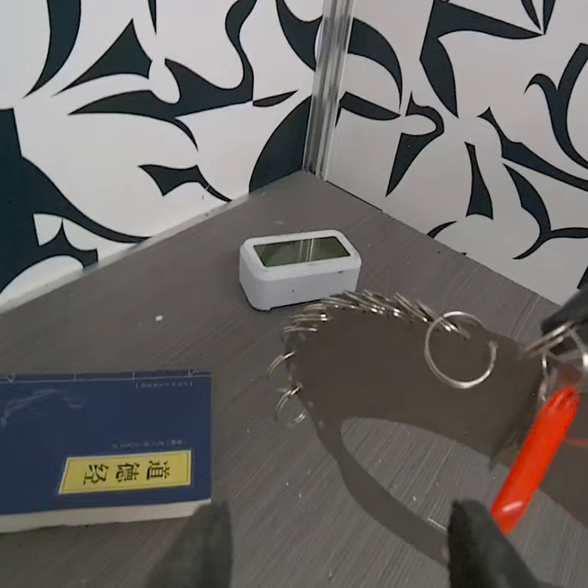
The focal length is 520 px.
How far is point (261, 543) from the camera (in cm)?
38.5
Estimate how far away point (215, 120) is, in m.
0.710
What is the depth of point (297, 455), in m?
0.449
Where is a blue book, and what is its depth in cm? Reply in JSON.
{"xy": [81, 445], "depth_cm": 40.5}
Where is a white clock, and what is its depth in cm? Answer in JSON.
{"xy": [301, 269], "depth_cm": 58.2}
